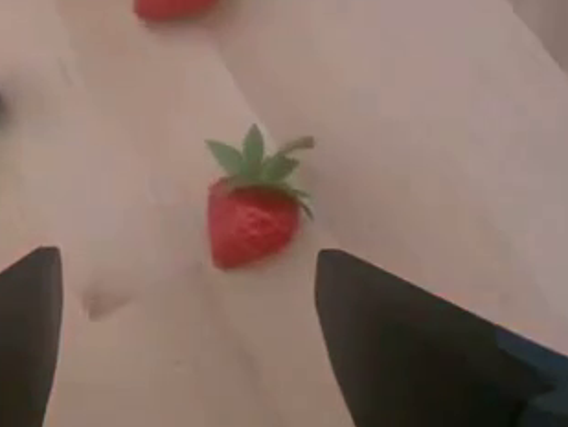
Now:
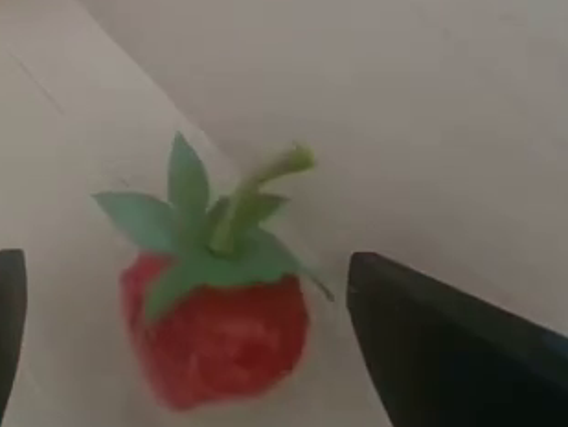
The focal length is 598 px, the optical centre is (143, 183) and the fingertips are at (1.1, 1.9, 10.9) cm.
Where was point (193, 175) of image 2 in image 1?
[257, 144]
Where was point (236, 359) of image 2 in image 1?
[254, 224]
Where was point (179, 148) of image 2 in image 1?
[252, 130]
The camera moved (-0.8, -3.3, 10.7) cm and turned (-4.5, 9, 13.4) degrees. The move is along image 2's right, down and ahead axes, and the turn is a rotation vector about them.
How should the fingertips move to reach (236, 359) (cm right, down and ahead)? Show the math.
Match in image 1: (254, 224)
Lens distortion: small
Without the rotation = (254, 224) rotated by (4.5, -9, -13.4) degrees = (160, 161)
Parallax in y = 161 - 359 = -198 px
Pixels from centre = 161 - 183 = -22 px
Depth = (focal length * move down - pixels from centre * move ahead) / parallax = (598 * (-3.3) - (-22) * 10.7) / (-198) = (-1973.4 - (-235.4)) / (-198) = -1738 / (-198) = 8.8 cm
Right of the camera = (x - centre x) * depth / focal length = (236 - 143) * 8.8 / 598 = 1.4 cm
Down from the camera = (y - centre y) * depth / focal length = (359 - 183) * 8.8 / 598 = 2.6 cm
Offset = (right, down, depth) - fingertips = (1.4, 2.6, 8.8) - (1.1, 1.9, 10.9) = (0.3, 0.7, -2.1) cm
If I closed now, would that point be between the fingertips? yes
